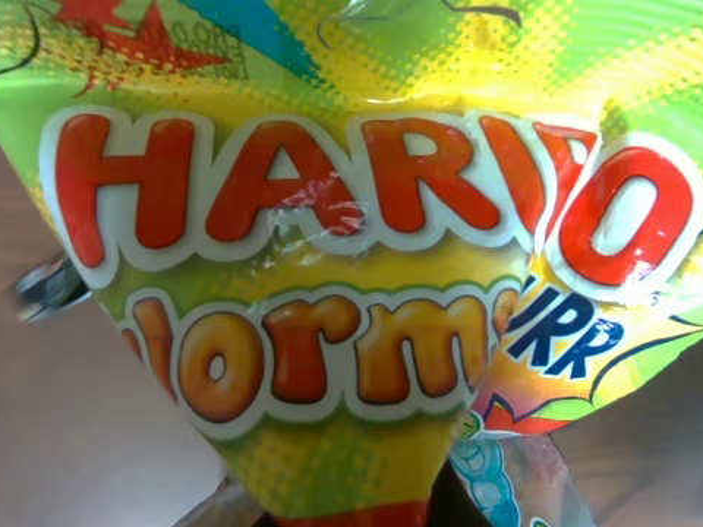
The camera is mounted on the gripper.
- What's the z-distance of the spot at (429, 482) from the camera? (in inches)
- ~2.4 inches.
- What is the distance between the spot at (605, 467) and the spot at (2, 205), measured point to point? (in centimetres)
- ~46.2 centimetres.
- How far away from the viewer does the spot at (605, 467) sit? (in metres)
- ~0.364 metres.
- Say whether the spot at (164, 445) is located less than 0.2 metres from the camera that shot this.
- No.
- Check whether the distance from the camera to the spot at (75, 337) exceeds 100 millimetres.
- Yes.
